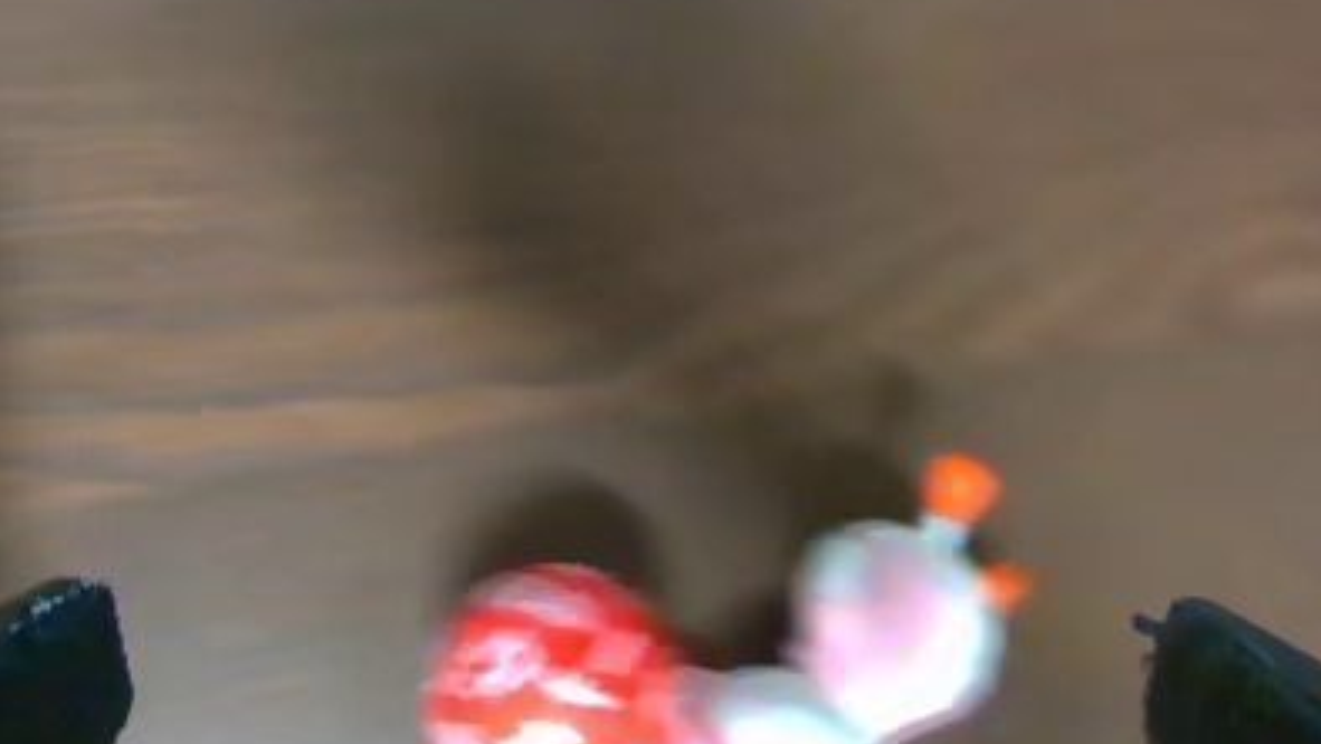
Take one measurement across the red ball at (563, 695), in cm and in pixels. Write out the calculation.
Real span ≈ 6.4 cm
Endpoints: (420, 695), (675, 695)
Apparent span = 675 − 420 = 255 px
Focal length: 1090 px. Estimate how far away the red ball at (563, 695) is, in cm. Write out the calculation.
Distance from the camera = focal length × real span ÷ apparent span = 1090 × 6.4 ÷ 255 = 27.4 cm
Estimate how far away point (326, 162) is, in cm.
34.5
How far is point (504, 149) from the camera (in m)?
0.357
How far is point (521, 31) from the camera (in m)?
0.369
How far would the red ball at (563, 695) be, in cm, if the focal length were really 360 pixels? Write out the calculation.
Distance from the camera = focal length × real span ÷ apparent span = 360 × 6.4 ÷ 255 = 9.0 cm
